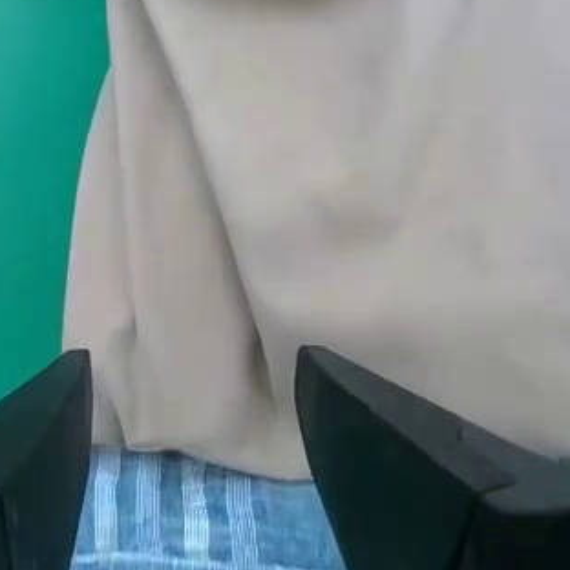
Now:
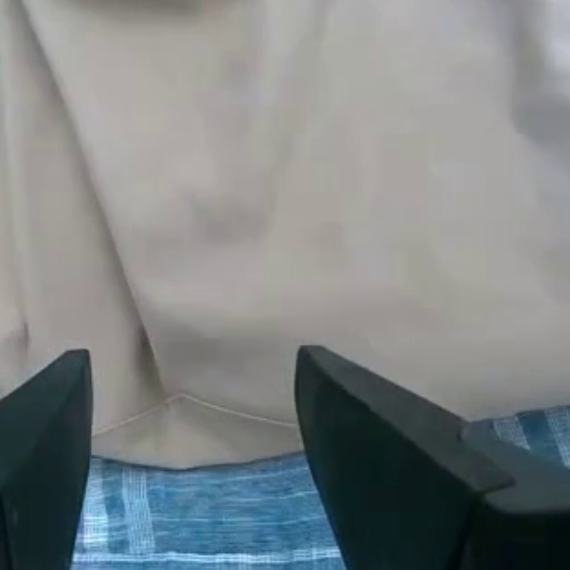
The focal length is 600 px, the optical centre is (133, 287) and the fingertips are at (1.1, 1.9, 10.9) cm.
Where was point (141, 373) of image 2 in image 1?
[252, 378]
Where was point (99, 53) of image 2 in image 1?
[220, 46]
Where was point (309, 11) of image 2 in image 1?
[451, 1]
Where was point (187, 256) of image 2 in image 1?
[306, 257]
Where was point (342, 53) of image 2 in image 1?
[488, 46]
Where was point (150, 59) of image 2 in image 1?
[275, 54]
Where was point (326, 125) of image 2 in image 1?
[467, 123]
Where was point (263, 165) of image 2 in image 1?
[395, 163]
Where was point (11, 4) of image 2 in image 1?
out of view
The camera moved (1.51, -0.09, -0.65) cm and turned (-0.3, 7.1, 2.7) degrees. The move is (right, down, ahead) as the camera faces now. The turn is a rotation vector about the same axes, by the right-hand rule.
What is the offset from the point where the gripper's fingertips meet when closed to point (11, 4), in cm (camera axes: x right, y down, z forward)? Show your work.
Same point in image 1: out of view, so can't triangulate
Estimated depth: about 24.2 cm
Right of the camera = (x - centre x) * depth / focal length = (11 - 133) * 24.2 / 600 = -4.9 cm
Down from the camera = (y - centre y) * depth / focal length = (4 - 287) * 24.2 / 600 = -11.4 cm
Offset = (right, down, depth) - fingertips = (-4.9, -11.4, 24.2) - (1.1, 1.9, 10.9) = (-6.0, -13.3, 13.3) cm
Between the fingers? no
